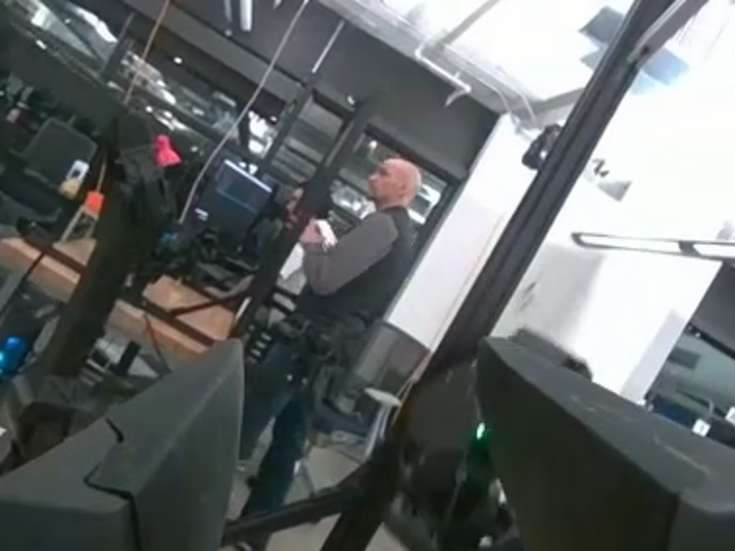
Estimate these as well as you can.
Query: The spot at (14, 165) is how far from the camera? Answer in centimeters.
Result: Close to 367.9 centimeters.
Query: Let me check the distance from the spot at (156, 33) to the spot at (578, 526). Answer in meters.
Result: I get 4.817 meters.
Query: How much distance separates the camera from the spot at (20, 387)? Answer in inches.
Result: Close to 25.2 inches.
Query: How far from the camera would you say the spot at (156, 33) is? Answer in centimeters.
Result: Roughly 429.5 centimeters.
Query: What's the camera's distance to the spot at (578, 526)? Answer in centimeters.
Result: Depth: 7.9 centimeters.
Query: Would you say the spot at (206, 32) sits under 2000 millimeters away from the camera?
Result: no
